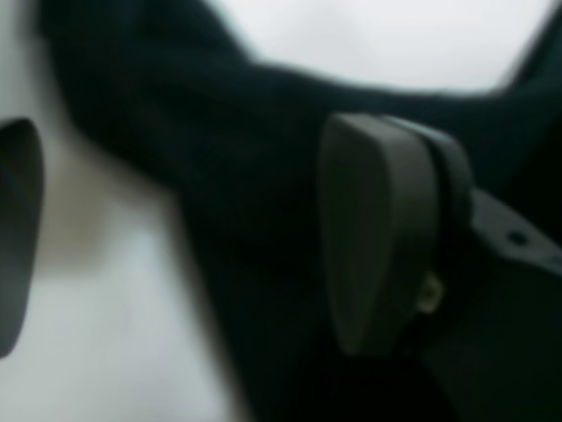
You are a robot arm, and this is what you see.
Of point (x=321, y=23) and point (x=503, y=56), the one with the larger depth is point (x=503, y=56).
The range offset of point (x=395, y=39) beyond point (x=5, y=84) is 5.0 centimeters.
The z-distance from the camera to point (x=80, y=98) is 12.7 centimeters.
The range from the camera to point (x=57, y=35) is 12.4 centimeters.
